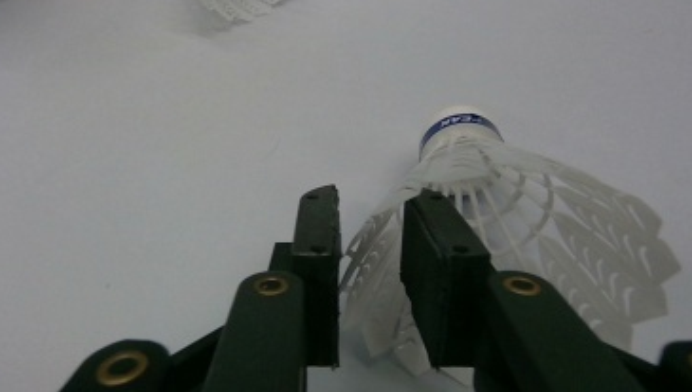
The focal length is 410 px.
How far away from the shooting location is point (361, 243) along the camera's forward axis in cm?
9.7

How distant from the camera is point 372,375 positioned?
0.106 m

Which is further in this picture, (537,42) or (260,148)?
(537,42)

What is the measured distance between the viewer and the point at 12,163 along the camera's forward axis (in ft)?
0.503

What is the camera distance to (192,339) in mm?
112

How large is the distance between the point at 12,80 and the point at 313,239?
194 mm

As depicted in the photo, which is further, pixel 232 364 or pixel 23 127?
pixel 23 127

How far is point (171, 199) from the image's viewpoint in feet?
0.464

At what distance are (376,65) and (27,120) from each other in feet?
0.495

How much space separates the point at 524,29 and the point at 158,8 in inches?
7.57

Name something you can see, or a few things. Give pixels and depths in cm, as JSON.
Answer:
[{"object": "feather skirt", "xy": [541, 241], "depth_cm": 10.7}]

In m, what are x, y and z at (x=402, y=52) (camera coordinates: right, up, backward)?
(0.026, 0.067, -0.192)

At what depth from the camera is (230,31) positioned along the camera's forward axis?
20.6cm

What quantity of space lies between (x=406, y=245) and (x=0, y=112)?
0.187m

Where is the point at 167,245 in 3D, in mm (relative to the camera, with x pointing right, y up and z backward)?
(-57, -16, -130)

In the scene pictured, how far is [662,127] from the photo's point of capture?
157mm

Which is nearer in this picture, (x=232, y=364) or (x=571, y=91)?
(x=232, y=364)

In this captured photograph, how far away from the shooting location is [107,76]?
18.6cm
